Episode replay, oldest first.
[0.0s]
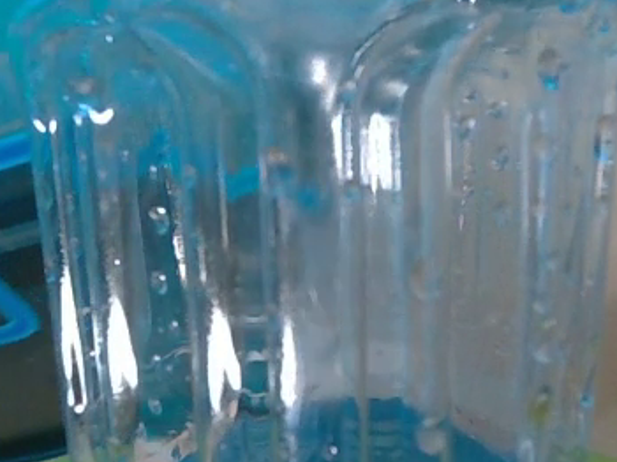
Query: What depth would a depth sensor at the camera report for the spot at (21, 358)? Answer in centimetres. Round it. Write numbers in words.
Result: fifty centimetres
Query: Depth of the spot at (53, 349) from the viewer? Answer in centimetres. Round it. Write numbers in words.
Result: forty-nine centimetres
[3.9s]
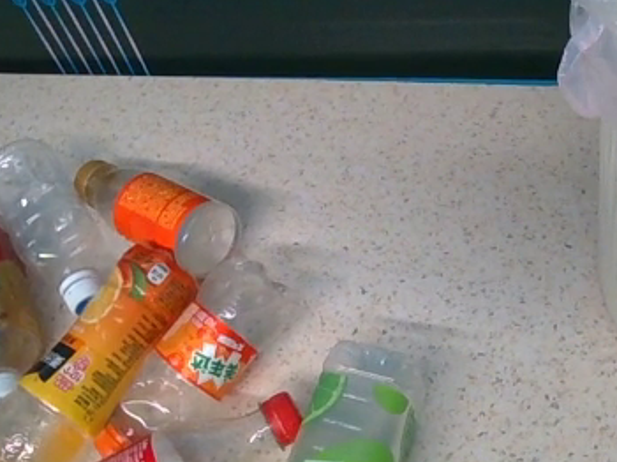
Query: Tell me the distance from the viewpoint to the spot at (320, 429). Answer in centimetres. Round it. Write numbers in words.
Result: thirty-eight centimetres
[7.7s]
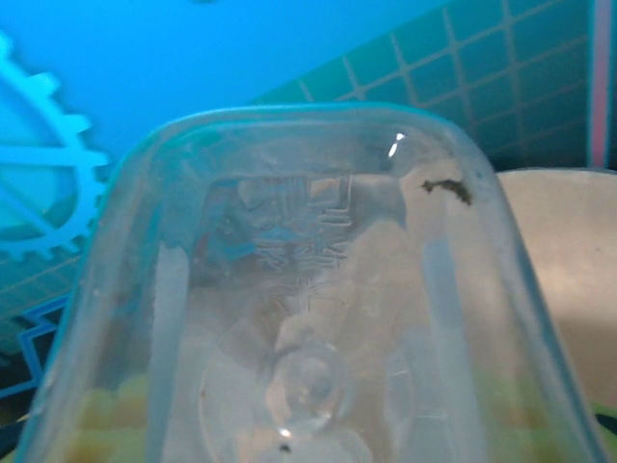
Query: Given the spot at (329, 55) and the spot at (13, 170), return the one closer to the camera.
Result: the spot at (329, 55)
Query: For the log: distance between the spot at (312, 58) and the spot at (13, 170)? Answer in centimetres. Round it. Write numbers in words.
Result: thirty centimetres
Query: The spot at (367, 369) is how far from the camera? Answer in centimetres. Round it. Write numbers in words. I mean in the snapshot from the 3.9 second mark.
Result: thirty-nine centimetres
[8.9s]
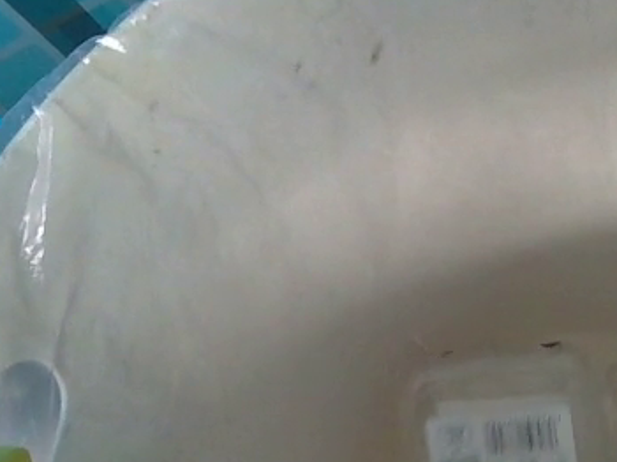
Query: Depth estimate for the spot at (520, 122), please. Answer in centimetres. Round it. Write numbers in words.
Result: twenty-one centimetres
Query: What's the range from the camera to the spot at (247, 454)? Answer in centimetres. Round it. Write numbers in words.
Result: twenty-five centimetres
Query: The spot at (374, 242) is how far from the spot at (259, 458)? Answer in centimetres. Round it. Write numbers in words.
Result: nine centimetres
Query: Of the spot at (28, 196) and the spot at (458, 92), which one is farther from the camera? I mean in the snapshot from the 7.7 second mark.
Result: the spot at (28, 196)
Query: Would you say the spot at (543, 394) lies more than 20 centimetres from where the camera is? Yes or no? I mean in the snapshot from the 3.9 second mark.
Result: yes
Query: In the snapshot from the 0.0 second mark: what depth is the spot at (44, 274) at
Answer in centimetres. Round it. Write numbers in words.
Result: forty-three centimetres
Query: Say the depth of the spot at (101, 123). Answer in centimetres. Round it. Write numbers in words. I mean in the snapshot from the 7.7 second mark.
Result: thirty-two centimetres
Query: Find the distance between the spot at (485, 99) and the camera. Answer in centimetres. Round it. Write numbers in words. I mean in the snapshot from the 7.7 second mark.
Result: thirty centimetres
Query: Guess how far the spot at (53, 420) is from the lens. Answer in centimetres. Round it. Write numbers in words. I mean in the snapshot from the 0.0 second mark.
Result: fifty-seven centimetres
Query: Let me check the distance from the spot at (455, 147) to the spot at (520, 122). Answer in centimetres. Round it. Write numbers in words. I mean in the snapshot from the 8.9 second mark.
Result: two centimetres
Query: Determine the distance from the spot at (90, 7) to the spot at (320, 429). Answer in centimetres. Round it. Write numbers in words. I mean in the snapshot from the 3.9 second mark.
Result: forty-nine centimetres
